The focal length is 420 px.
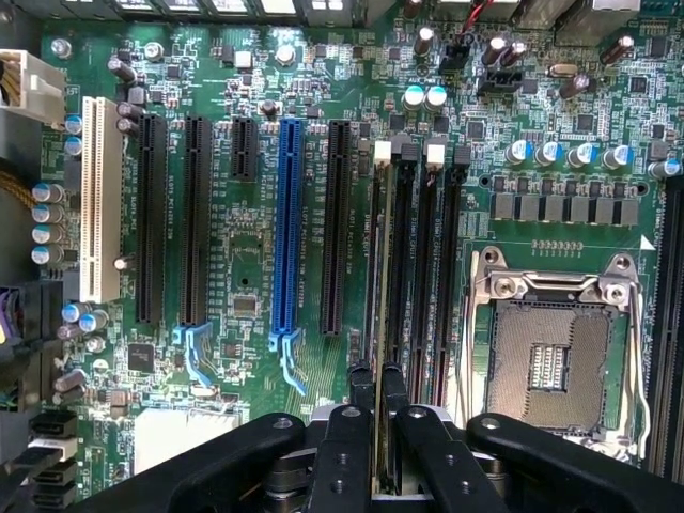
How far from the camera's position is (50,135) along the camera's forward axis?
18.8cm

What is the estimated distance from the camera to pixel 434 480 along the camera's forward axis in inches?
3.07

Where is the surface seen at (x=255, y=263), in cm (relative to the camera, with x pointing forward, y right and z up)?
(18.8, -3.8, -0.1)

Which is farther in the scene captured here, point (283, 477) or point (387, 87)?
point (387, 87)

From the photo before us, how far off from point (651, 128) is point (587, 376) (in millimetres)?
109

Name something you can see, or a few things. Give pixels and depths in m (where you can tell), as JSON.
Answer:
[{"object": "ram", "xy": [382, 312]}, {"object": "open processor socket", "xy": [556, 354], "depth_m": 0.182}]

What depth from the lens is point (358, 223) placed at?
18.4cm

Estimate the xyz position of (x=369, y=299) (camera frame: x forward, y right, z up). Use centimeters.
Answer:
(18.5, 1.2, -1.7)

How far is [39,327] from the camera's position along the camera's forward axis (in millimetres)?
177

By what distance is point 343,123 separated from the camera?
17.3 cm

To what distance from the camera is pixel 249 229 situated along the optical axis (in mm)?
187

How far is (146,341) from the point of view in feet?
0.631

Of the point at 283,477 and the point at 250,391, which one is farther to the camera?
the point at 250,391

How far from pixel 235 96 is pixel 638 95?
172mm

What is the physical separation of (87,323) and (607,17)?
0.243 metres

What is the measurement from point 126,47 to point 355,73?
0.335 feet

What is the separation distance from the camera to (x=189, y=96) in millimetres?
185
